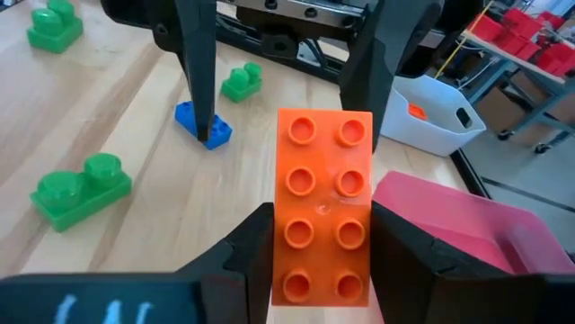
the blue block located at (220, 133) depth from viewpoint: 12.7 inches
the green brick located at (73, 194) breadth: 1.5 inches
the orange block located at (322, 205) aperture needed: 1.2 inches
